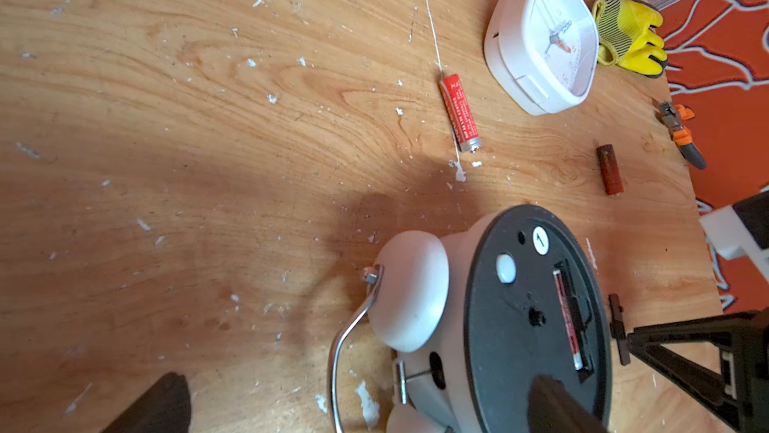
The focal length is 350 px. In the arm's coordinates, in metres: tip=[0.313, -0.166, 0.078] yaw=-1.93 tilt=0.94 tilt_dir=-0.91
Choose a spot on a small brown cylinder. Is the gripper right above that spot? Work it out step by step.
Small brown cylinder: at (607, 155)
Where the gripper would land: (280, 364)
Offset right in the image ≈ 0.330 m
Offset up in the image ≈ 0.158 m
Image right, in the arm's axes = (cos(yaw), sin(yaw)) = (cos(-1.93), sin(-1.93)) = (-0.352, -0.936)
Image up, in the arm's axes = (-sin(yaw), cos(yaw)) = (0.936, -0.352)
Move = offset right · image right + offset up · image up = 0.330 · (-0.352, -0.936) + 0.158 · (0.936, -0.352) = (0.032, -0.364) m
Goal = tip + move = (0.313, -0.166) + (0.032, -0.364) = (0.345, -0.530) m
Length of the move = √(0.032² + (-0.364)²) = 0.365 m
Lined up (within 0.02 m)? 0.365 ≥ 0.02, so no
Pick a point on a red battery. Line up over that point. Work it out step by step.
Red battery: at (453, 96)
Where the gripper would land: (280, 364)
Offset right in the image ≈ 0.103 m
Offset up in the image ≈ 0.144 m
Image right, in the arm's axes = (cos(yaw), sin(yaw)) = (cos(-1.93), sin(-1.93)) = (-0.352, -0.936)
Image up, in the arm's axes = (-sin(yaw), cos(yaw)) = (0.936, -0.352)
Move = offset right · image right + offset up · image up = 0.103 · (-0.352, -0.936) + 0.144 · (0.936, -0.352) = (0.099, -0.147) m
Goal = tip + move = (0.313, -0.166) + (0.099, -0.147) = (0.412, -0.313) m
Length of the move = √(0.099² + (-0.147)²) = 0.177 m
Lined up already (within 0.02 m)? 0.177 ≥ 0.02, so no
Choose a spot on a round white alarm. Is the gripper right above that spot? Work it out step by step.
Round white alarm: at (541, 42)
Where the gripper would land: (280, 364)
Offset right in the image ≈ 0.179 m
Offset up in the image ≈ 0.202 m
Image right, in the arm's axes = (cos(yaw), sin(yaw)) = (cos(-1.93), sin(-1.93)) = (-0.352, -0.936)
Image up, in the arm's axes = (-sin(yaw), cos(yaw)) = (0.936, -0.352)
Move = offset right · image right + offset up · image up = 0.179 · (-0.352, -0.936) + 0.202 · (0.936, -0.352) = (0.126, -0.239) m
Goal = tip + move = (0.313, -0.166) + (0.126, -0.239) = (0.439, -0.405) m
Length of the move = √(0.126² + (-0.239)²) = 0.270 m
Lined up (within 0.02 m)? 0.270 ≥ 0.02, so no
